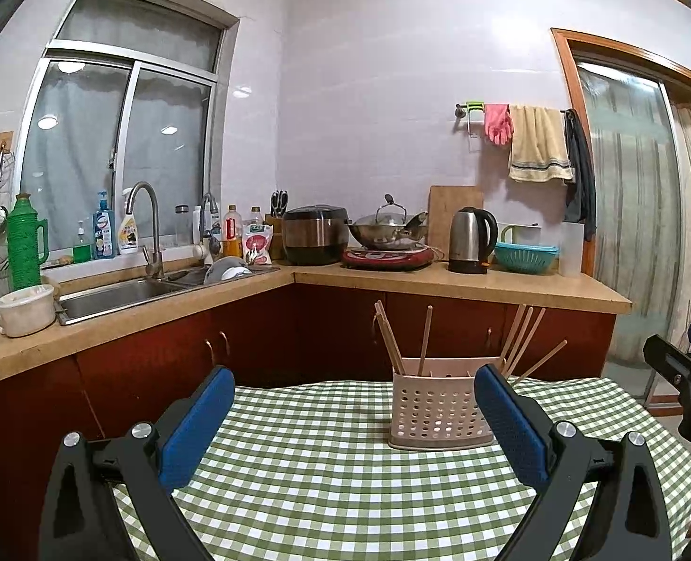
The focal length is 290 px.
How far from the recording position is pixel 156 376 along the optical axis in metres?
0.578

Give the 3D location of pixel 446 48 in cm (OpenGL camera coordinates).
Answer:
(52.0, 124.1, -111.6)

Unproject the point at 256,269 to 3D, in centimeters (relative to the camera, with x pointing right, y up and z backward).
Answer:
(-34.5, 4.3, -110.3)

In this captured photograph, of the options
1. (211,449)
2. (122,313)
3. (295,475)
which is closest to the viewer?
(295,475)

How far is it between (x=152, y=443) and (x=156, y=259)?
3.789ft

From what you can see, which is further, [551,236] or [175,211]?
[175,211]

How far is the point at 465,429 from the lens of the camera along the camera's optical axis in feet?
1.297

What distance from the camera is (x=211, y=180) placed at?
1.411 metres

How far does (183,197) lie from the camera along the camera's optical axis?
54.22 inches

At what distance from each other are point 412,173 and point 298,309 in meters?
0.859

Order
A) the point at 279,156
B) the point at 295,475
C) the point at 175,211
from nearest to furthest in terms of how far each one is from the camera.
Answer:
the point at 295,475 < the point at 175,211 < the point at 279,156

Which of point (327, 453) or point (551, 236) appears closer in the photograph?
point (327, 453)

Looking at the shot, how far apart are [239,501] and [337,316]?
74.3 cm

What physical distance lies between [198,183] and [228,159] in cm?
23.5

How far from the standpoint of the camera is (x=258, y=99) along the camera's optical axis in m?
1.497

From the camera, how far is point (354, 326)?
98.6 cm

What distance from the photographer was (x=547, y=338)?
688mm

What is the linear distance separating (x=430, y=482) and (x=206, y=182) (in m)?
1.638

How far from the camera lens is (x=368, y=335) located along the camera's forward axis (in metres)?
0.967

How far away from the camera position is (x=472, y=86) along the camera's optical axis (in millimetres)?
1111

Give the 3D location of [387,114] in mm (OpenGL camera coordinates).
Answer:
(212, 876, -1353)

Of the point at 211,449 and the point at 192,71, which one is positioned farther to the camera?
the point at 192,71

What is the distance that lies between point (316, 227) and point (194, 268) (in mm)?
567
